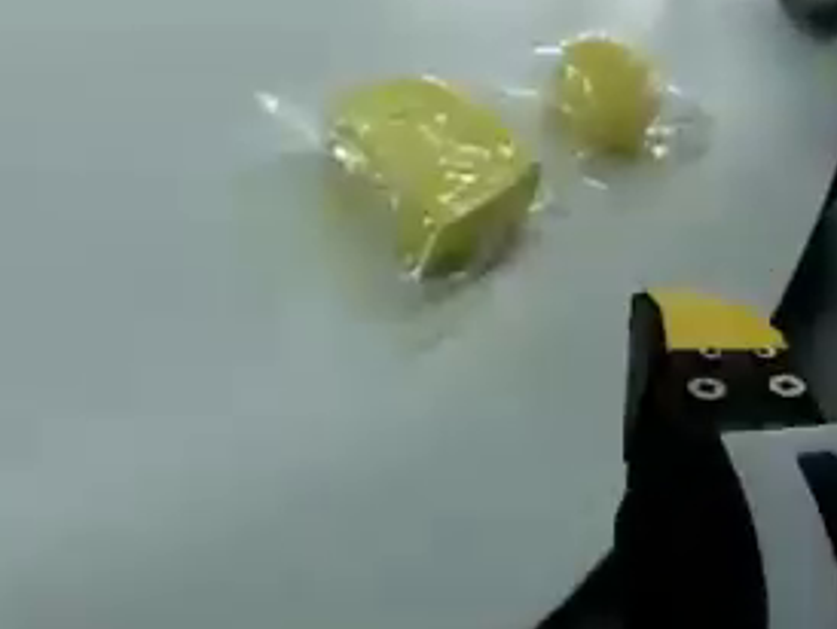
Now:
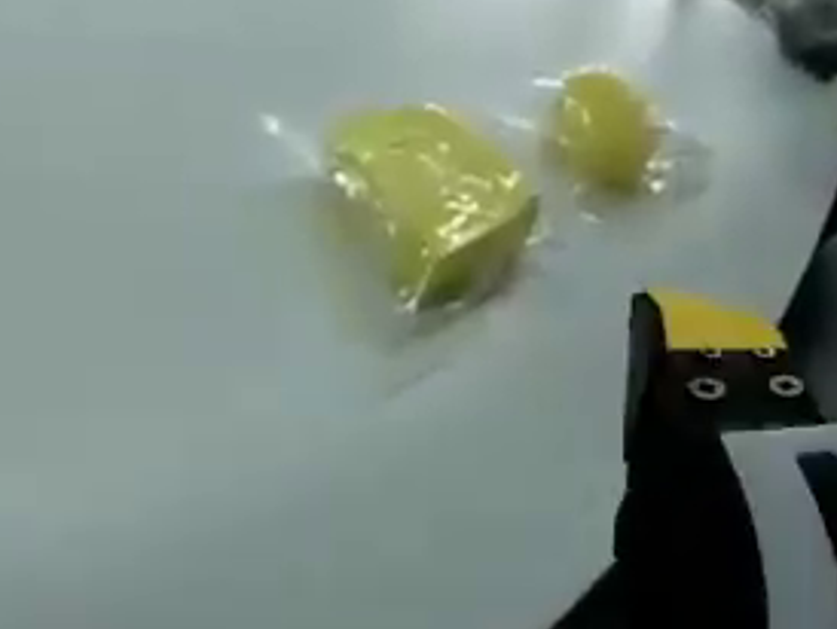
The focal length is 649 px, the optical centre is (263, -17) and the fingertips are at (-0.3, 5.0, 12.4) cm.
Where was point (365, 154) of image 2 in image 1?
[363, 126]
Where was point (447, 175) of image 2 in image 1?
[445, 146]
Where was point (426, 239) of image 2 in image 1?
[428, 209]
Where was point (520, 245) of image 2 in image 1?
[523, 213]
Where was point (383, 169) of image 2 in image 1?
[383, 140]
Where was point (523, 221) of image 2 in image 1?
[525, 188]
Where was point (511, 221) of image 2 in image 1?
[513, 189]
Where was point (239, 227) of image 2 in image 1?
[239, 206]
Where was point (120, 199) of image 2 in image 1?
[120, 184]
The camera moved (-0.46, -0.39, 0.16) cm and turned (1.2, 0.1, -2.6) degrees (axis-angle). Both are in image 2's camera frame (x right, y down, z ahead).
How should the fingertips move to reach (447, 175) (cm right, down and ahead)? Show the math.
Match in image 1: (445, 146)
Lens distortion: too large to triangulate
Estimated depth ≈ 27.8 cm
Right of the camera ≈ 8.4 cm
Down from the camera ≈ 8.8 cm
From the fingertips = (right, down, depth) - fingertips = (8.4, 8.8, 27.8) - (-0.3, 5.0, 12.4) = (8.7, 3.8, 15.4) cm
Between the fingers? no
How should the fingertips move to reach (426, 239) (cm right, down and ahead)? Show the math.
Match in image 1: (428, 209)
Lens distortion: too large to triangulate
Estimated depth ≈ 24.0 cm
Right of the camera ≈ 6.5 cm
Down from the camera ≈ 10.3 cm
From the fingertips = (right, down, depth) - fingertips = (6.5, 10.3, 24.0) - (-0.3, 5.0, 12.4) = (6.8, 5.3, 11.6) cm
Between the fingers? no
